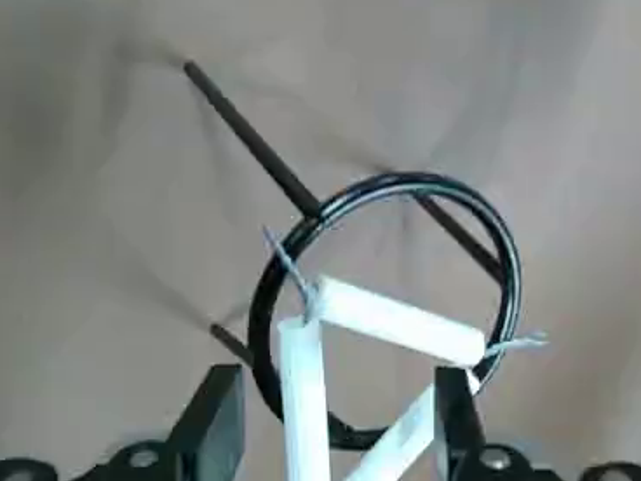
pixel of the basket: basket not found
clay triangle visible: yes
